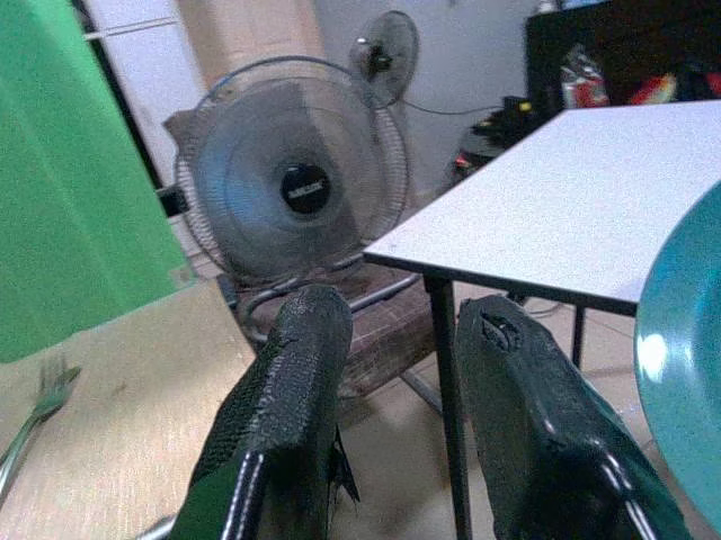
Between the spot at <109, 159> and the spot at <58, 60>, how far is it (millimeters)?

102 mm

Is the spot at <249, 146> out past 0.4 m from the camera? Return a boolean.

true

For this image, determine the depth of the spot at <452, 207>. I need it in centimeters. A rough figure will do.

62 cm

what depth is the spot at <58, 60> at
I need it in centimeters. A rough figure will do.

45 cm

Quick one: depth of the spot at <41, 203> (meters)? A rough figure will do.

0.48 m

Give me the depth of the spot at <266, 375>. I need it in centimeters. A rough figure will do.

7 cm

